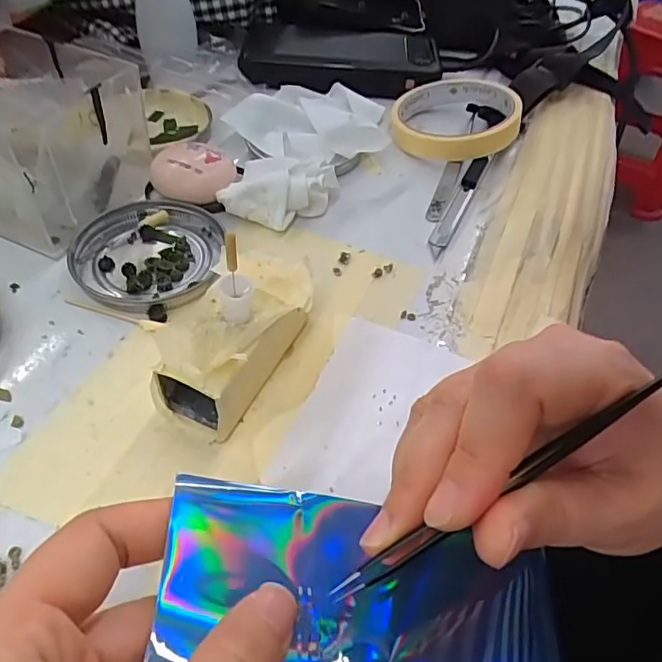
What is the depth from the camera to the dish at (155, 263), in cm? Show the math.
Edge pixels: (66, 254), (222, 254)
True size parallel to the image plane ≈ 8.3 cm
Apparent size = 222 − 66 = 156 px
Focal length ≈ 550 px
Distance from the camera = focal length × true size / apparent size = 550 × 8.3 / 156 = 29.3 cm
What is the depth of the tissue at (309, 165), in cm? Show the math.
Edge pixels: (222, 120), (383, 120)
True size parallel to the image plane ≈ 10.6 cm
Apparent size = 383 − 222 = 161 px
Distance from the camera = focal length × true size / apparent size = 550 × 10.6 / 161 = 36.2 cm
